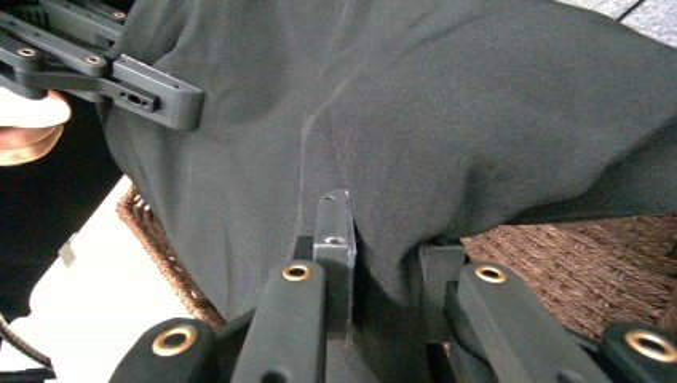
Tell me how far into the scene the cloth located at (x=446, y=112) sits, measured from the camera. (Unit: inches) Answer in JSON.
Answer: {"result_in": 3.2}
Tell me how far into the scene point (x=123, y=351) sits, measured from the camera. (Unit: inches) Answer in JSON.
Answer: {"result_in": 15.7}
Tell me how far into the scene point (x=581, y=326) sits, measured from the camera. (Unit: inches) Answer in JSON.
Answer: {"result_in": 9.4}
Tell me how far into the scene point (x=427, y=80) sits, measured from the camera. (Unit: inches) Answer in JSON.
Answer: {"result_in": 3.4}
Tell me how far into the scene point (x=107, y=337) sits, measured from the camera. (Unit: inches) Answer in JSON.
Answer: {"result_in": 16.5}
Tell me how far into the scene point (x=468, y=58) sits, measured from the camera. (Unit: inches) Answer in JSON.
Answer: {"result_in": 3.4}
